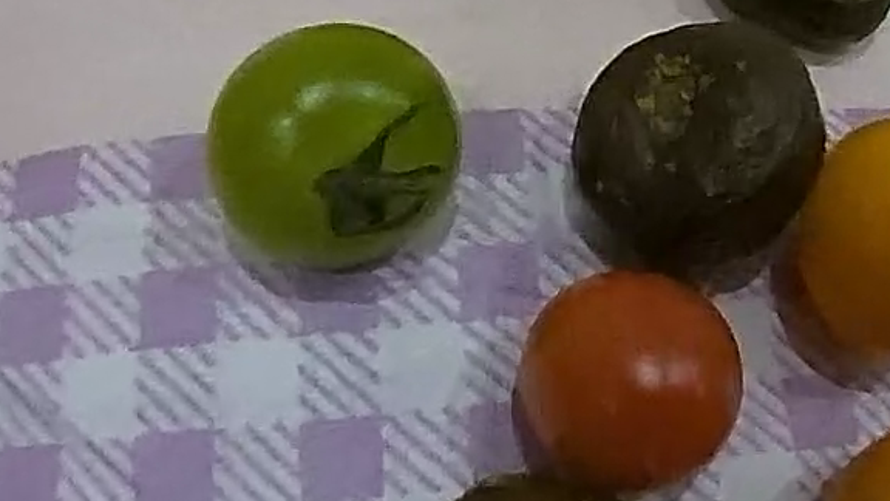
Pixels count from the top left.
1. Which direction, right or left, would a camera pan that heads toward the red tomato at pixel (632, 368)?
Right
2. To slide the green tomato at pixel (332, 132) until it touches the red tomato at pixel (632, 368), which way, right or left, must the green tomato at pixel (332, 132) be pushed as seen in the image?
Right
